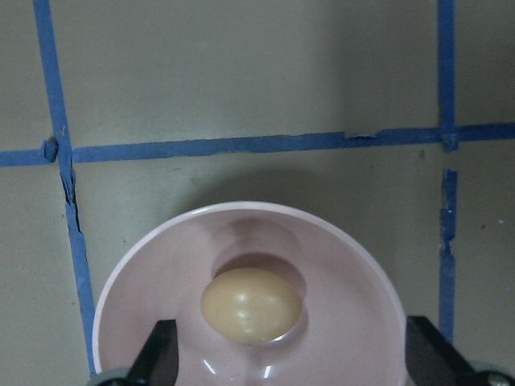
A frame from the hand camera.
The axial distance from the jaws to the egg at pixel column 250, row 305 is 4.3 cm.
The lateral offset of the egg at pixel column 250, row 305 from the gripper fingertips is 1.8 cm to the left.
